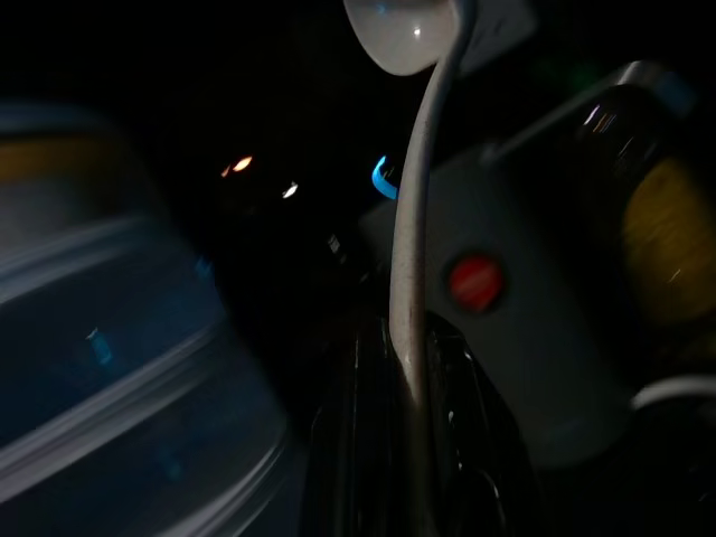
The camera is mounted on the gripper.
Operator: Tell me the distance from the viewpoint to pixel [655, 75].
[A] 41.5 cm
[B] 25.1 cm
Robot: [B] 25.1 cm
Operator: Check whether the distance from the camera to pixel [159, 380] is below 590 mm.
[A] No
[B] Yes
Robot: [B] Yes
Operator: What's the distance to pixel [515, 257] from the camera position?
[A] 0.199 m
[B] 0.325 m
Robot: [B] 0.325 m
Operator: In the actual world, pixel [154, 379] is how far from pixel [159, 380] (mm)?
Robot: 3 mm
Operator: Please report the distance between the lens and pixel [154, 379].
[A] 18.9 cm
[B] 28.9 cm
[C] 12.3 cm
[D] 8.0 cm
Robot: [B] 28.9 cm
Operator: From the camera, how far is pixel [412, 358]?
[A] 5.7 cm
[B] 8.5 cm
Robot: [B] 8.5 cm
